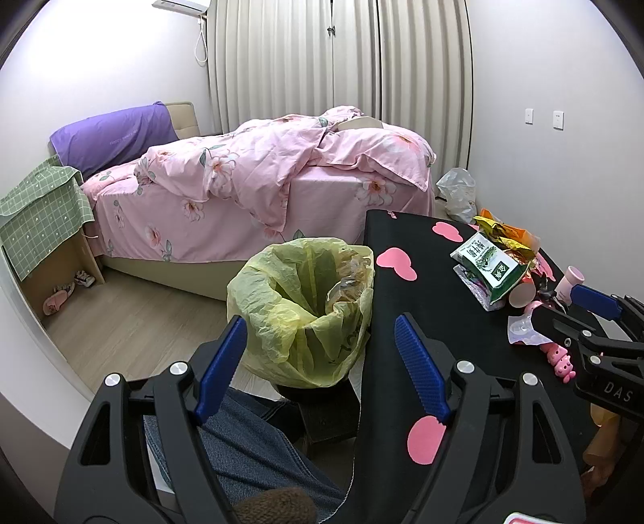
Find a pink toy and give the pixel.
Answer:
[564,362]

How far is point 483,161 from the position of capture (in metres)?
1.612

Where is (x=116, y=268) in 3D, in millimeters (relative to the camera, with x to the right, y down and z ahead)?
(-1288, 70, 1178)

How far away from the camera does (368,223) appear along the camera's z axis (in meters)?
0.531

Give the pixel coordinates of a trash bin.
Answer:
[306,310]

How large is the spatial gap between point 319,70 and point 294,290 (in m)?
2.348

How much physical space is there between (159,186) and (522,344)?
1101 millimetres

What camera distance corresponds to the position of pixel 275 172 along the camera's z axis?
623 millimetres

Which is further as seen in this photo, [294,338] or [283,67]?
[283,67]

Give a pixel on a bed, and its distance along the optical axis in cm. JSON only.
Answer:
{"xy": [262, 181], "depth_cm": 60.6}

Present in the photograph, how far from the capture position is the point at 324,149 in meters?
0.653

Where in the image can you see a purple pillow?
(113, 135)

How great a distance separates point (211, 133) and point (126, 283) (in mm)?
2038

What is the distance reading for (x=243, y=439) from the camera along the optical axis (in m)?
0.212

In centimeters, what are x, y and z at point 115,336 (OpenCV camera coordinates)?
(-96.7, 37.4, 83.4)

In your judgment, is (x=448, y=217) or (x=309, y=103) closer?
(x=448, y=217)

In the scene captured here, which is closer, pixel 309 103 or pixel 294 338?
pixel 294 338

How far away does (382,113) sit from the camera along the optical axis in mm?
1956

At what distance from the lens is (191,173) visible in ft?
2.090

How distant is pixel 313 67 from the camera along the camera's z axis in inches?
73.73

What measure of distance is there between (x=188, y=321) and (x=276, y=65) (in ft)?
7.903
